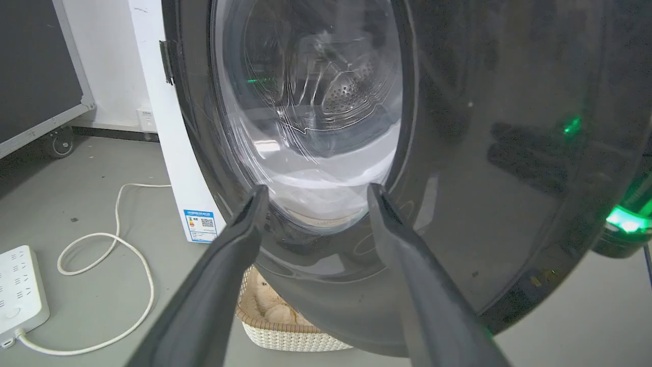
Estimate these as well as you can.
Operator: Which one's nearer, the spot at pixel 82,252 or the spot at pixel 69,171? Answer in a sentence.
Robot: The spot at pixel 82,252 is closer.
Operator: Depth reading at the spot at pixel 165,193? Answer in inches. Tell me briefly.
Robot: 32.6 inches or so.
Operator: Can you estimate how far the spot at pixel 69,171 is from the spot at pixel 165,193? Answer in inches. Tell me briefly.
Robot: ~16.7 inches
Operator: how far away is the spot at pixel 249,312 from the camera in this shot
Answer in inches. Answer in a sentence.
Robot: The camera is 17.4 inches from the spot at pixel 249,312.
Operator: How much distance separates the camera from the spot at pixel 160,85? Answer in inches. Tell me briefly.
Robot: Close to 16.2 inches.
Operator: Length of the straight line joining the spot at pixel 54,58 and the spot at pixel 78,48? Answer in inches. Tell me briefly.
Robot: Around 4.4 inches.
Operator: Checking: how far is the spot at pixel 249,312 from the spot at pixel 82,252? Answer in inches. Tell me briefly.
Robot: Approximately 20.6 inches.
